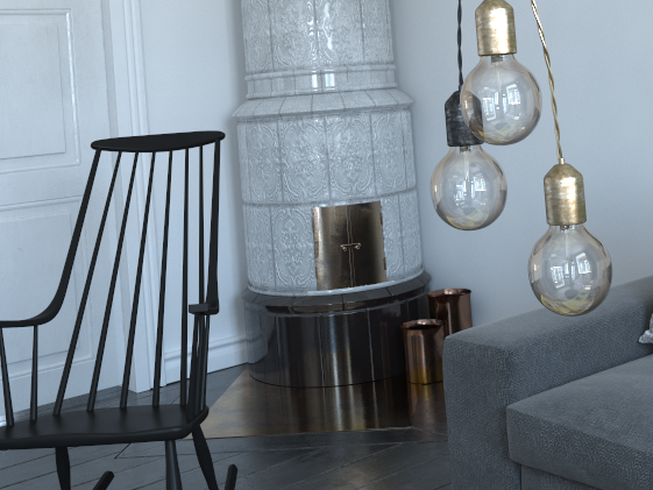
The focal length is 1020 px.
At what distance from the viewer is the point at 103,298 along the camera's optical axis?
4.15m

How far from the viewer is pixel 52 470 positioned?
3.39 meters

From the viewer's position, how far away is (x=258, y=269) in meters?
4.08

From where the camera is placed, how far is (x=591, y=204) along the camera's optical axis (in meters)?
3.54

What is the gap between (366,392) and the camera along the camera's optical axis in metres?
3.84

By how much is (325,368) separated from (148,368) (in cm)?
72

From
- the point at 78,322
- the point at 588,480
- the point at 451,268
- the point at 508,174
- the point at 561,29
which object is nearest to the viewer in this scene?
the point at 588,480

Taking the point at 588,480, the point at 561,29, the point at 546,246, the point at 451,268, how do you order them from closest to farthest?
1. the point at 546,246
2. the point at 588,480
3. the point at 561,29
4. the point at 451,268

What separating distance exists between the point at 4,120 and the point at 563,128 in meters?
2.04

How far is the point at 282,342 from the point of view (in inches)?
158

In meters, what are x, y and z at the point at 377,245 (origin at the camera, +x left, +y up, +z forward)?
(-0.20, 0.00, 3.96)

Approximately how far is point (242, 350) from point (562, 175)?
363cm

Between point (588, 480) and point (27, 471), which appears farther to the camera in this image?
point (27, 471)

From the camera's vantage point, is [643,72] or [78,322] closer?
[78,322]

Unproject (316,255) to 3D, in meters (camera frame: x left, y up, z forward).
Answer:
(0.04, -0.04, 3.93)

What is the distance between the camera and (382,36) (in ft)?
13.1

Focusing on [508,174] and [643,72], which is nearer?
[643,72]

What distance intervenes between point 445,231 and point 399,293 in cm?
37

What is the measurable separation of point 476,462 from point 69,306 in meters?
2.09

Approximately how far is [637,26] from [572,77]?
1.10ft

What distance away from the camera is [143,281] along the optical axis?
4.15 m

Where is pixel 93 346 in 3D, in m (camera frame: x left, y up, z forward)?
(0.88, -0.37, 4.15)

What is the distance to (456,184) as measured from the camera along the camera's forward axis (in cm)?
95
